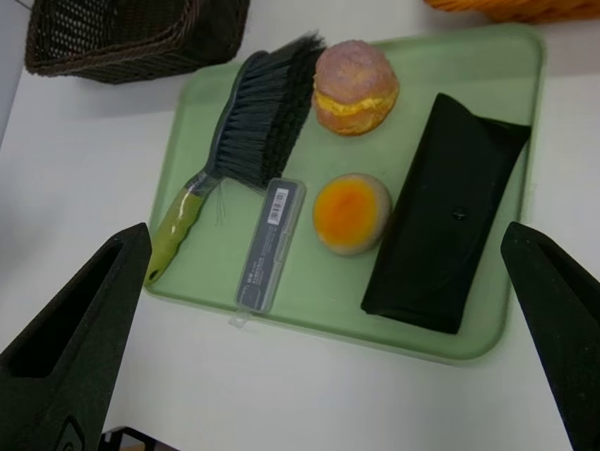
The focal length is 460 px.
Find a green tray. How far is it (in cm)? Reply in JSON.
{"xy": [477, 64], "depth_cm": 37.3}
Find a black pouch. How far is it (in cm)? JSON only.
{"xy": [471, 145], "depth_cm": 33.0}
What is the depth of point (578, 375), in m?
0.083
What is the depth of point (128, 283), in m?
0.104
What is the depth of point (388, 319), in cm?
36.9
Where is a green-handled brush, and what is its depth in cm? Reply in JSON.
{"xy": [267, 107], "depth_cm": 41.4}
